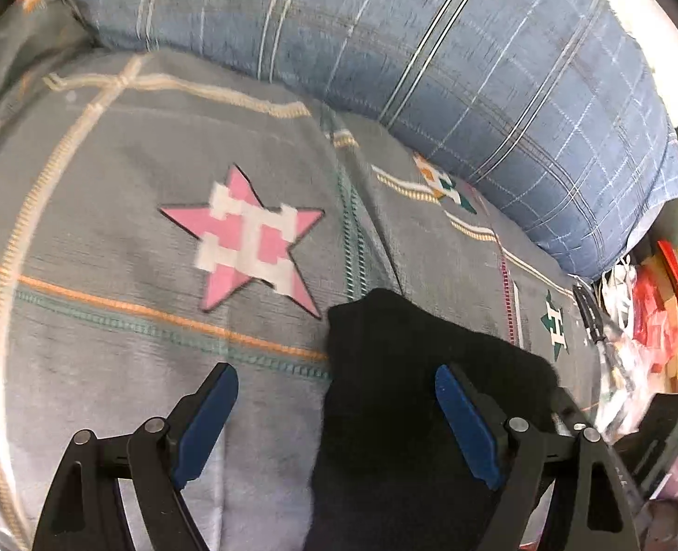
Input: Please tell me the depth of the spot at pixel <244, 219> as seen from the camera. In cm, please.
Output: approx. 16.7 cm
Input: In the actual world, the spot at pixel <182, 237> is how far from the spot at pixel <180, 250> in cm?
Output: approx. 0.8 cm
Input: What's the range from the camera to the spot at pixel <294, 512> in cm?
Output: approx. 11.8 cm
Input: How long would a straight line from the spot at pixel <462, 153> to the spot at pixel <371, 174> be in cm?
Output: approx. 12.2 cm
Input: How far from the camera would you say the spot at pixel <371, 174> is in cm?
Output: approx. 25.0 cm
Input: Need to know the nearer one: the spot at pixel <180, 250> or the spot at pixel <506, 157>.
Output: the spot at pixel <180, 250>
